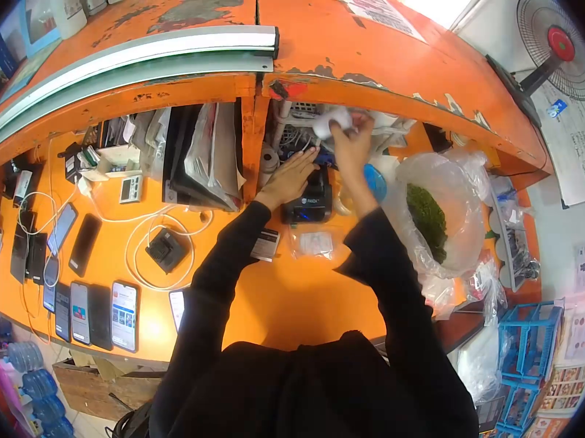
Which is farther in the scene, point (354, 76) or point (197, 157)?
point (197, 157)

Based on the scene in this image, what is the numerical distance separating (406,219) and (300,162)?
0.236 meters

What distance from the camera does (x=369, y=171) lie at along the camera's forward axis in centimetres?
45.0

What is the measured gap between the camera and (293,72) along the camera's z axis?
0.154m

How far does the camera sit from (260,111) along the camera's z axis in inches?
9.20

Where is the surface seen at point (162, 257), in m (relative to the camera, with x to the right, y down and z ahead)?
(-0.273, 0.082, 0.414)

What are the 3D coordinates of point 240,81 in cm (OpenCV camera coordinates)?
(-4.2, -11.2, 15.5)

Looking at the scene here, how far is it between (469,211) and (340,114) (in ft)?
1.251

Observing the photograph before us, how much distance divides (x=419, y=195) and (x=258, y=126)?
0.459 m

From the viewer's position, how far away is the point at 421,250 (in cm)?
33.2

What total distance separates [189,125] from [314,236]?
1.209 feet

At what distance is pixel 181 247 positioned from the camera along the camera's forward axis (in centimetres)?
45.0

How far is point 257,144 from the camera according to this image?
0.971 ft

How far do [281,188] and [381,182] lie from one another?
0.709 feet

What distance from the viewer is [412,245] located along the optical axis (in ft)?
1.091

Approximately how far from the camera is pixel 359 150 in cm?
32.2

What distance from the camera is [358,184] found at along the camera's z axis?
32.6 cm

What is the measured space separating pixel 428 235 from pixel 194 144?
0.540 meters

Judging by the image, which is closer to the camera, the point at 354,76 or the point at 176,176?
the point at 354,76

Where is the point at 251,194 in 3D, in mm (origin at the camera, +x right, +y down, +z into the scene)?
(-88, -54, 481)
